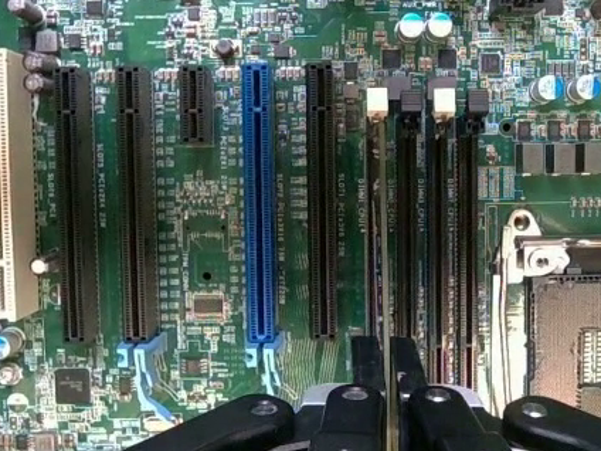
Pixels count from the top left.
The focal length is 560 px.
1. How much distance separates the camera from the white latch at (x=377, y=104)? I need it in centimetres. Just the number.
16.8
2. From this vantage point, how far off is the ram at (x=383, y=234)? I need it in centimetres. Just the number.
18.1
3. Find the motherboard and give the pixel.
(x=207, y=219)
